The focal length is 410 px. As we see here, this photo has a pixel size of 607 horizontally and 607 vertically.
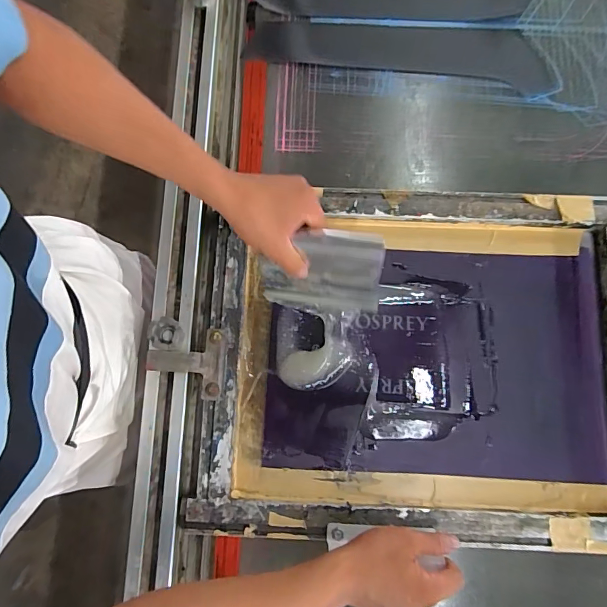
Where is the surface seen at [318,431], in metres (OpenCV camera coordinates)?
(0.017, 0.158, 0.500)

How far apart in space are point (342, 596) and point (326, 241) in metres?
0.331

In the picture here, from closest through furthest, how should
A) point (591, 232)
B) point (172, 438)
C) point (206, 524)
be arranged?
point (206, 524)
point (172, 438)
point (591, 232)

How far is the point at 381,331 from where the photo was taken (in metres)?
0.532

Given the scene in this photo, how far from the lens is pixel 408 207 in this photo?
550 millimetres

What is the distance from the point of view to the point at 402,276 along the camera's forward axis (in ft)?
1.810

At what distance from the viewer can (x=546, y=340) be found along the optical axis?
1.731 ft

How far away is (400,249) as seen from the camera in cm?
55.9

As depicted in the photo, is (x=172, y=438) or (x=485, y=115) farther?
(x=485, y=115)

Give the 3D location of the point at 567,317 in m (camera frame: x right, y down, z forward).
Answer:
(0.332, 0.020, 0.538)

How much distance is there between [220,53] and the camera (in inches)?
24.49

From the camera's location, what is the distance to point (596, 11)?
665 millimetres

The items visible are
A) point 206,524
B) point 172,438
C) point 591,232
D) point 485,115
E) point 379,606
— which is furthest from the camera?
point 485,115

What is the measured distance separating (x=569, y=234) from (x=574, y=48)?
304 millimetres

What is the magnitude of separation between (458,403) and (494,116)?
1.350 ft

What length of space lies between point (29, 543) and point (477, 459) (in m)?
1.264

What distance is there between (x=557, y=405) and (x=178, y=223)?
0.532 metres

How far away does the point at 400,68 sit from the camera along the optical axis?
63.1 cm

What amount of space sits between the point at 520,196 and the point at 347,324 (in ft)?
0.923

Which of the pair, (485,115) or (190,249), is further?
(485,115)

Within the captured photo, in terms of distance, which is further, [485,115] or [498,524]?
[485,115]

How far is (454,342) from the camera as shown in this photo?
53.1 cm

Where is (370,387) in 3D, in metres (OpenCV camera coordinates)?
(0.083, 0.106, 0.514)
